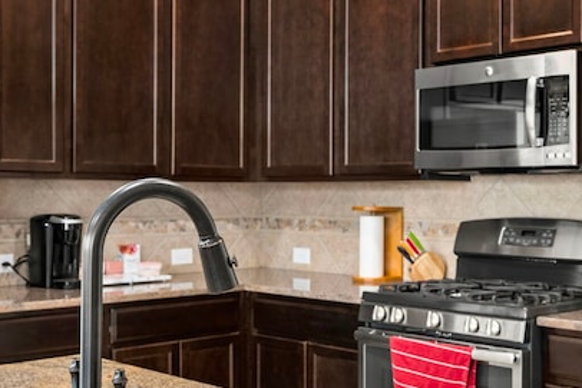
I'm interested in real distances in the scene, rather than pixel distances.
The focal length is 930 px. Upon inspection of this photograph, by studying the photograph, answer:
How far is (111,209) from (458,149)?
256cm

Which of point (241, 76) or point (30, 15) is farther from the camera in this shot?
point (241, 76)

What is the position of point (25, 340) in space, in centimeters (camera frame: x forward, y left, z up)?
(352, 99, -55)

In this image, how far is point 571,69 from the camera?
3211mm

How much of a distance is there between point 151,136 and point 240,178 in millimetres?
530

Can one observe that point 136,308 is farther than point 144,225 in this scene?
No

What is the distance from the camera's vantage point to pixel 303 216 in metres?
4.86

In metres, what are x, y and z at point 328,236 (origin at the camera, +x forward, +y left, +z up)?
(4.69, -0.19, -0.22)

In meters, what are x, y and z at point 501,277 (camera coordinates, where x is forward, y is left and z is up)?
(3.82, -0.87, -0.34)

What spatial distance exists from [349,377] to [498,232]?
2.82 feet

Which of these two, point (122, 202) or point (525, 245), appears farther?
point (525, 245)

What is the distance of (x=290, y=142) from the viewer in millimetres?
4428

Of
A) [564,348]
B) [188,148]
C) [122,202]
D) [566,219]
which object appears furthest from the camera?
[188,148]

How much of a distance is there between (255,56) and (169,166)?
0.74 m

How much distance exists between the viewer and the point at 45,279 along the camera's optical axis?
13.1 feet

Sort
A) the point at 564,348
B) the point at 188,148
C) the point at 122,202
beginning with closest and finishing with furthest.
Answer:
the point at 122,202 → the point at 564,348 → the point at 188,148

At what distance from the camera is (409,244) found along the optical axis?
416cm

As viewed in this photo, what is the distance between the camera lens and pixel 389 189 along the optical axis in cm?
440

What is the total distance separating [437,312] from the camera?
321 cm

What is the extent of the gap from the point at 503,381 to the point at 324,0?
203 centimetres

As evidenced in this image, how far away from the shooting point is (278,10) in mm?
4531

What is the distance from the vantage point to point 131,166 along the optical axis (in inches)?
164

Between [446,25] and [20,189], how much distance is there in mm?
1973
